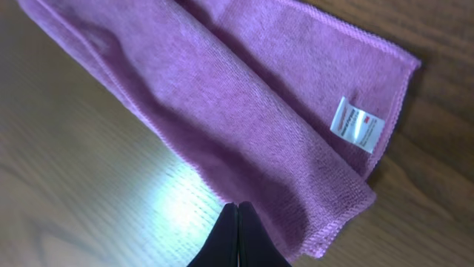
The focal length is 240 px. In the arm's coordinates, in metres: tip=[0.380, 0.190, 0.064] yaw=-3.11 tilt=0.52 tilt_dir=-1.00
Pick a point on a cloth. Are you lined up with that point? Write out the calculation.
Cloth: pixel (232, 73)
Where the gripper would land: (260, 190)
Gap right in the picture ~ -0.019 m
Gap up in the picture ~ 0.074 m
Picture right, in the arm's axes = (cos(yaw), sin(yaw)) = (cos(-3.11), sin(-3.11)) = (-1.000, -0.032)
Picture up, in the arm's axes = (-sin(yaw), cos(yaw)) = (0.032, -1.000)
Move = gap right * picture right + gap up * picture up = -0.019 * (-1.000, -0.032) + 0.074 * (0.032, -1.000) = (0.021, -0.073) m
New position = tip + move = (0.380, 0.190) + (0.021, -0.073) = (0.401, 0.117) m
Length of the move = sqrt(0.021**2 + (-0.073)**2) = 0.076 m
Lined up (within 0.02 m)? 0.076 >= 0.02, so no
